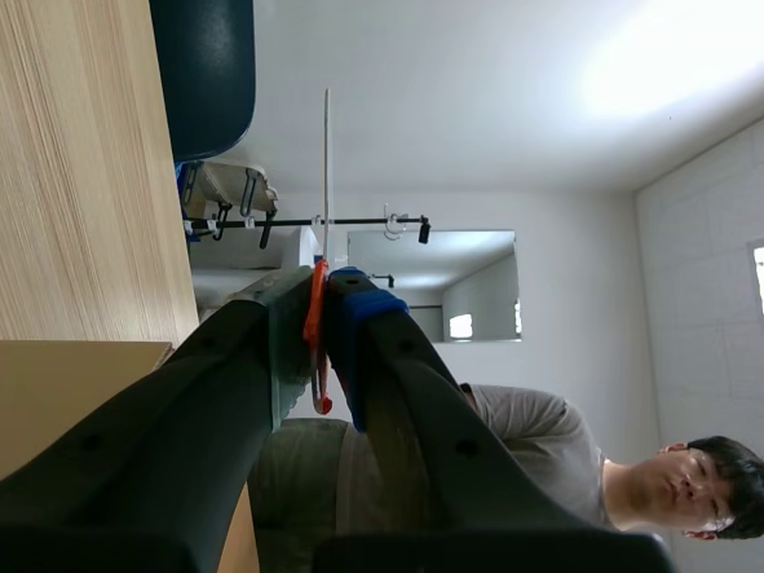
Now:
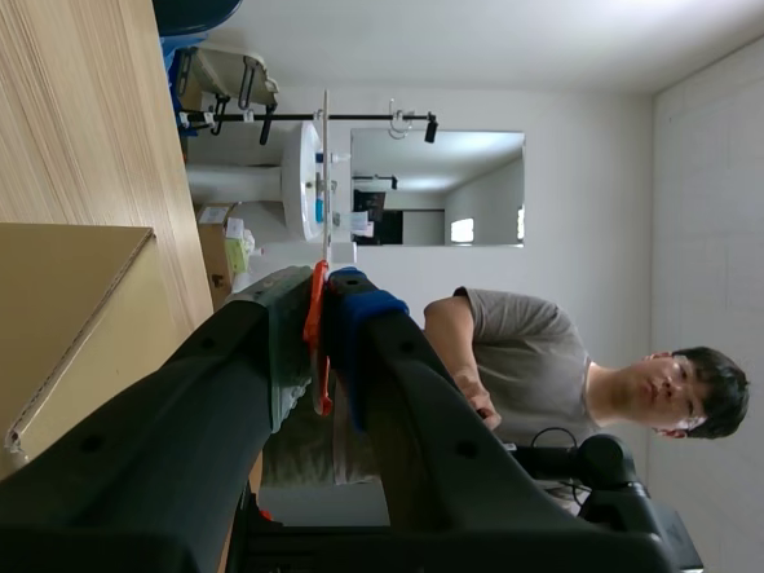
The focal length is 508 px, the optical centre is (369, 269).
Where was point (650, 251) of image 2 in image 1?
[649, 341]
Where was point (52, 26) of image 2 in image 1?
[86, 164]
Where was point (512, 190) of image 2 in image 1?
[506, 285]
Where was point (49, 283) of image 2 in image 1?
[83, 397]
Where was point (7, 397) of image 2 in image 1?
hidden
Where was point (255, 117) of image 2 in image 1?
[255, 223]
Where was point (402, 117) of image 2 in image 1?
[396, 220]
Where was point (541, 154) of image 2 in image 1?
[531, 250]
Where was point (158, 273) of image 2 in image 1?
hidden
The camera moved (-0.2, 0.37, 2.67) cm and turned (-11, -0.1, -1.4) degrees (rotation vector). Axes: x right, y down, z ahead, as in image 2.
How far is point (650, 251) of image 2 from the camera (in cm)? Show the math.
Same point in image 1: (649, 341)
Lens distortion: small
Corrected for the turn = (649, 341) rotated by (11, 0.1, 1.4) degrees = (647, 250)
Disparity in x = 647 - 650 = -3 px, too small to triangulate
Estimated depth ≈ 240.9 cm
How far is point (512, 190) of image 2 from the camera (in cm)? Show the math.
Same point in image 1: (506, 285)
Lens distortion: small
Corrected for the turn = (506, 285) rotated by (11, 0.1, 1.4) degrees = (509, 190)
Disparity in x = 509 - 512 = -3 px, too small to triangulate
Estimated depth ≈ 248.6 cm
